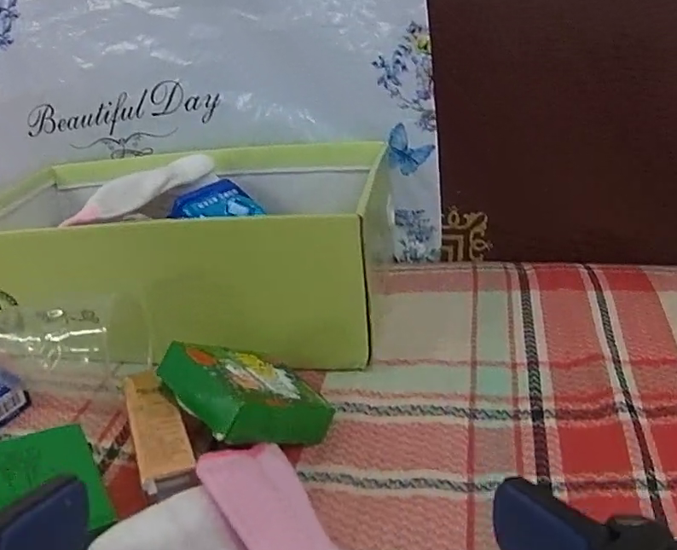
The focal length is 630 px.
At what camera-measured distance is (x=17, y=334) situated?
319 millimetres

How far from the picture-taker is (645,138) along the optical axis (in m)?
0.418

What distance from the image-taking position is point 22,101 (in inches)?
18.47

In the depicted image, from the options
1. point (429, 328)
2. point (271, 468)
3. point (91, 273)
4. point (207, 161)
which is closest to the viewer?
point (271, 468)

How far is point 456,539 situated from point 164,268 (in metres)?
0.200

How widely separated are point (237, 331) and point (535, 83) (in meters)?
0.266

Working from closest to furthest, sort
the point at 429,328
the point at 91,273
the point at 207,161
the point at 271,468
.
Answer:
the point at 271,468 < the point at 91,273 < the point at 429,328 < the point at 207,161

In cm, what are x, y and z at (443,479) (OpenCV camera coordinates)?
(4.7, 8.9, 26.5)

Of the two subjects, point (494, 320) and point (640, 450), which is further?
point (494, 320)

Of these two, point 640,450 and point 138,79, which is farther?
point 138,79

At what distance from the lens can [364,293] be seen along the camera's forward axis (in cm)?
31.9

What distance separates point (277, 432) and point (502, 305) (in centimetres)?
18.5

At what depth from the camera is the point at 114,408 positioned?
320mm

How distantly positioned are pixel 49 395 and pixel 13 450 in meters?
0.088

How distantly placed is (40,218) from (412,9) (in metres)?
0.326

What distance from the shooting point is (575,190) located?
442mm

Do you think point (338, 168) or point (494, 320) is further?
point (338, 168)

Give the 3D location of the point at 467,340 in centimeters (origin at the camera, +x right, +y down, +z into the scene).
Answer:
(7.5, 3.7, 36.0)

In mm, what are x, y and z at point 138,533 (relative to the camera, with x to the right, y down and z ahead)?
(-67, 88, 195)

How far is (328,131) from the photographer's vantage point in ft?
1.479

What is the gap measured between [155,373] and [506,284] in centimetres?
24.1

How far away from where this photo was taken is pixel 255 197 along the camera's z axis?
0.468 meters

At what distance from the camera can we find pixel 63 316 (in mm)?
332
